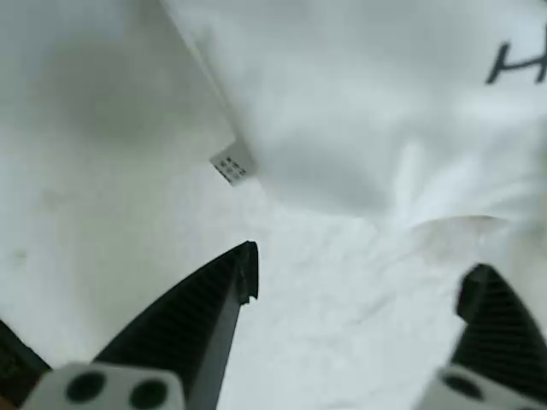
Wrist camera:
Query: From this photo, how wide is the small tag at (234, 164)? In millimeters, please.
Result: 15 millimeters
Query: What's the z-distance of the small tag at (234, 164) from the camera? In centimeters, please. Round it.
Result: 16 centimeters
